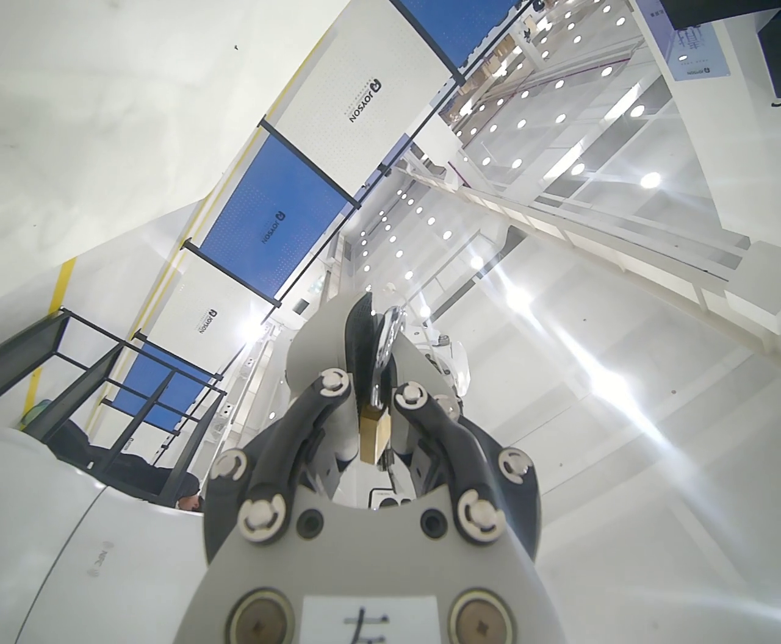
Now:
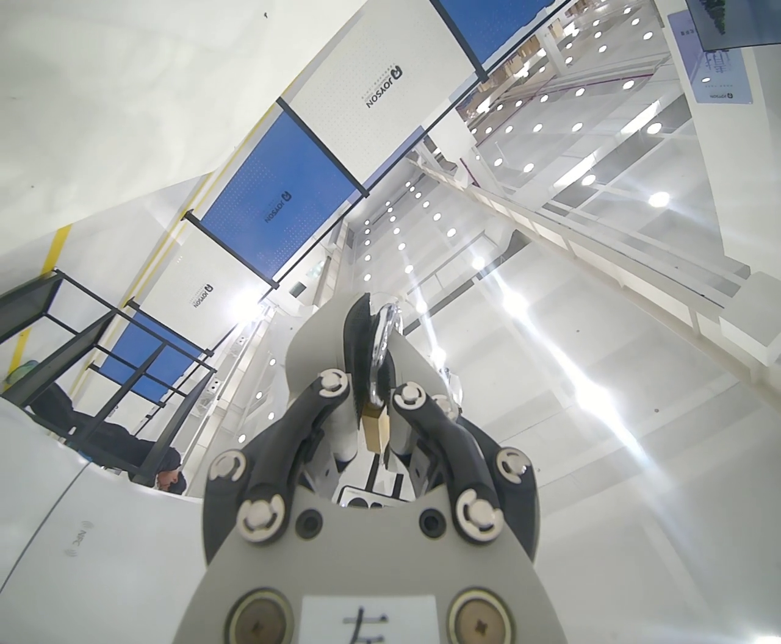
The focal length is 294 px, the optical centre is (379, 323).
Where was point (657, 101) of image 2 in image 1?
[637, 84]
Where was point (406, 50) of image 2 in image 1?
[383, 63]
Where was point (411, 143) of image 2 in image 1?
[398, 151]
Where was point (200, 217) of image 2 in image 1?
[198, 244]
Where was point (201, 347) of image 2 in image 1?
[210, 372]
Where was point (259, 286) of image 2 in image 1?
[261, 307]
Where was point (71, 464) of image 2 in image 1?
[89, 489]
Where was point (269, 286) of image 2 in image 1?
[272, 306]
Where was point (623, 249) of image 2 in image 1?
[621, 234]
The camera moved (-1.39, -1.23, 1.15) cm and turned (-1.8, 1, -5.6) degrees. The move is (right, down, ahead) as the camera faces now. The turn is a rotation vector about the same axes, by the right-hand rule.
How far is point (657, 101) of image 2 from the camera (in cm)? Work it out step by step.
Same point in image 1: (637, 84)
Lens distortion: too large to triangulate
Depth by eye ≈ 676.9 cm
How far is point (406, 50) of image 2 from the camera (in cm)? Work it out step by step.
Same point in image 1: (383, 63)
Lens distortion: too large to triangulate
Depth by eye ≈ 240.2 cm
